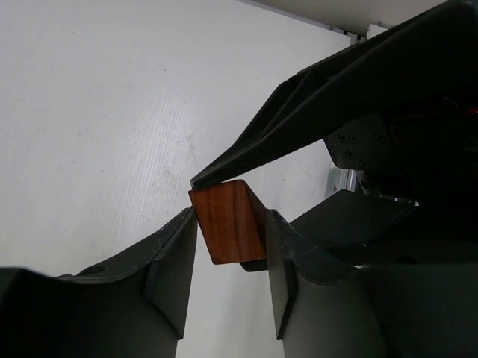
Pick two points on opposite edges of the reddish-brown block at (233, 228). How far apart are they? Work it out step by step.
Actual size ≈ 4.1 cm
Edges: (223, 183), (241, 261)
Size in pixels = √((241 − 223)² + (261 − 183)²) = 80 px
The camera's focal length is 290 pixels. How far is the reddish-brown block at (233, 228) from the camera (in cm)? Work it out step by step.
Distance from the camera = focal length × actual size / size in pixels = 290 × 4.1 / 80 = 14.9 cm
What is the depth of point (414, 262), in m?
0.120
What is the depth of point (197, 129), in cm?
47.7
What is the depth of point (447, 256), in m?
0.113
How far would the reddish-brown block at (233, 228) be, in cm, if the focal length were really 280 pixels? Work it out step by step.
Distance from the camera = focal length × actual size / size in pixels = 280 × 4.1 / 80 = 14.3 cm
